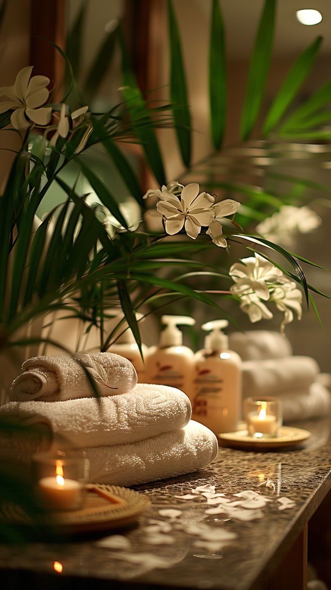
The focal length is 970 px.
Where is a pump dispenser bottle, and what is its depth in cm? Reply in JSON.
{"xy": [217, 381], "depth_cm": 166.3}
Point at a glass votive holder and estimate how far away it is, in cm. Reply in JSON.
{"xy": [60, 480], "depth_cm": 112.6}
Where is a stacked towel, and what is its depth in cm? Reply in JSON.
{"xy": [73, 377], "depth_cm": 130.7}
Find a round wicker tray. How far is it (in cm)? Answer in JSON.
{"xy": [264, 444], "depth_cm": 161.5}
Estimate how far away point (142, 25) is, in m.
2.136
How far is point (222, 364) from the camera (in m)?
1.663
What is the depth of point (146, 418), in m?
1.337
